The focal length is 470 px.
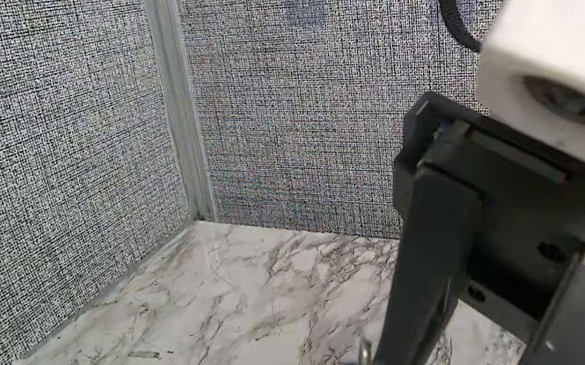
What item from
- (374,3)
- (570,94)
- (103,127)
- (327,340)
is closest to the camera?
(570,94)

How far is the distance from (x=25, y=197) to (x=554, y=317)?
71.7 centimetres

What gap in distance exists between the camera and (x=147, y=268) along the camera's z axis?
0.802 metres

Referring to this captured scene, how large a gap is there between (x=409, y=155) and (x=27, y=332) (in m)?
0.695

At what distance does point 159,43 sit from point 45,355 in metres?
0.482

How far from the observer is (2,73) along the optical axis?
65.2 centimetres

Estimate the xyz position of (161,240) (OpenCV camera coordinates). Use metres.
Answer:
(-0.225, 0.092, 0.907)

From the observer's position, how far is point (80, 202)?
0.766m

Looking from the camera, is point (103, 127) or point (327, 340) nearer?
point (327, 340)

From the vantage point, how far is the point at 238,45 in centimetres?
82.0

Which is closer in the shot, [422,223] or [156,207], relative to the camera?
[422,223]

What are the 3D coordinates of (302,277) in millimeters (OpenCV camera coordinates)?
(22, 126, 705)

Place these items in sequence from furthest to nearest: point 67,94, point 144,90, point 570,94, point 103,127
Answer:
point 144,90
point 103,127
point 67,94
point 570,94

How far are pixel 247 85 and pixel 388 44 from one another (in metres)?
0.271

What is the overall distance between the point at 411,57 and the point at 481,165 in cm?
59.7

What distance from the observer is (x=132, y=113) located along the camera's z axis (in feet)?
2.754

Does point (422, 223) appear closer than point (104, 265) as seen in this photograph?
Yes

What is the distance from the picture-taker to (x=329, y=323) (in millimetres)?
611

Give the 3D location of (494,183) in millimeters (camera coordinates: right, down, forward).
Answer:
(59, 0, 131)

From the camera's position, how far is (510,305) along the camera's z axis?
0.160m

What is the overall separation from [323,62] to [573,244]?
26.46 inches

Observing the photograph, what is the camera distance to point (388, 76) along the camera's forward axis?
2.355 feet

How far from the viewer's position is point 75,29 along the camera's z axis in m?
0.731
